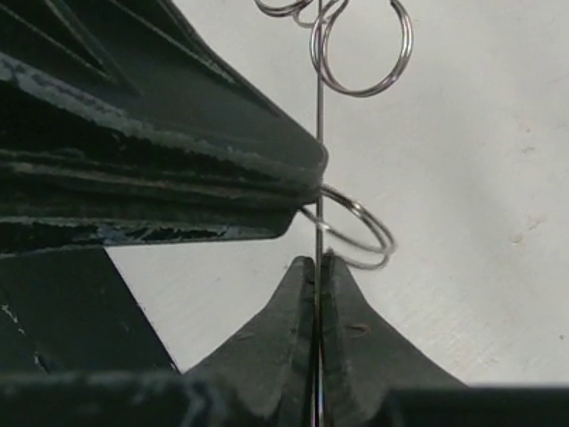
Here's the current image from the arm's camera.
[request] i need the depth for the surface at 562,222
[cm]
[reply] Maybe 32.5 cm.
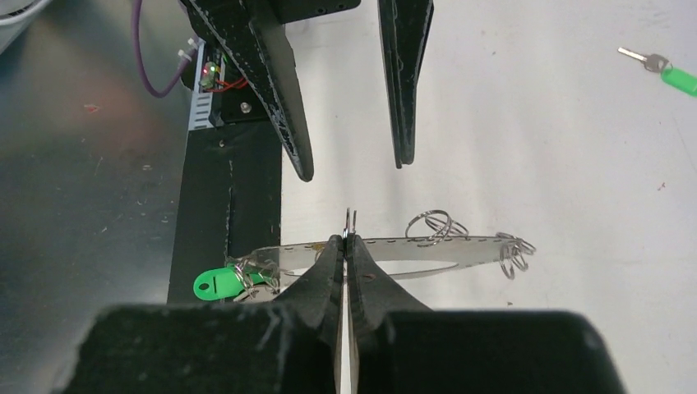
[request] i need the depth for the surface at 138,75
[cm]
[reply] Maybe 50.1 cm.
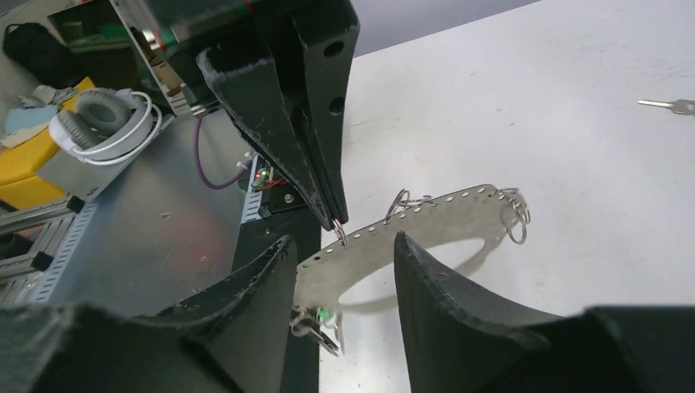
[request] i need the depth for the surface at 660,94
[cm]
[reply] Maybe 42.9 cm.
